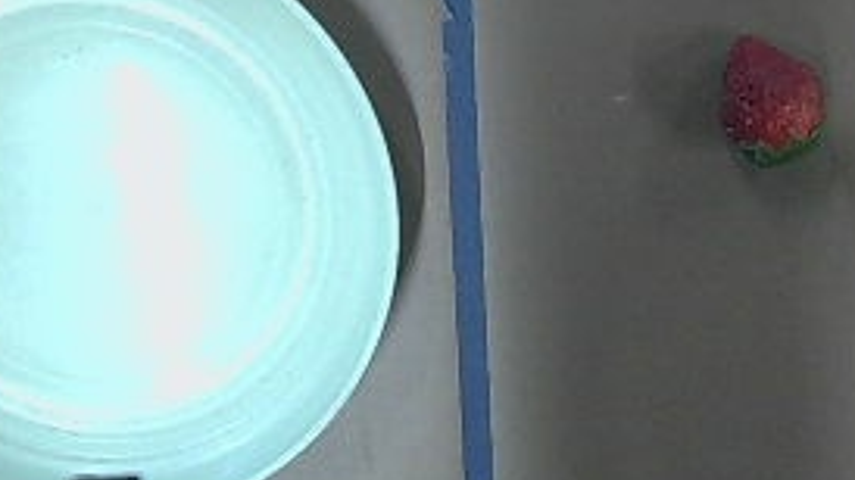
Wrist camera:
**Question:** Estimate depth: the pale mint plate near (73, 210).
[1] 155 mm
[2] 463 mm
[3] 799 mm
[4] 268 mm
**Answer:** [2]

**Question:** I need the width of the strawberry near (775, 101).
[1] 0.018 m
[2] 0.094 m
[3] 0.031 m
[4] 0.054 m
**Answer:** [3]

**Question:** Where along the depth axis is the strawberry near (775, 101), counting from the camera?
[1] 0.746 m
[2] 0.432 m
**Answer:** [2]

